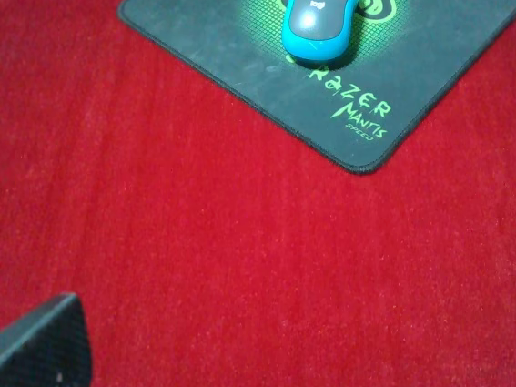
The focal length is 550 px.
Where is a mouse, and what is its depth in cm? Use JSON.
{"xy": [322, 4], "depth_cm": 42.8}
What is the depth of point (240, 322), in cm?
34.5
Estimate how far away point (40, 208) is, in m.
0.387
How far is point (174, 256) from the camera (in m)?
0.368
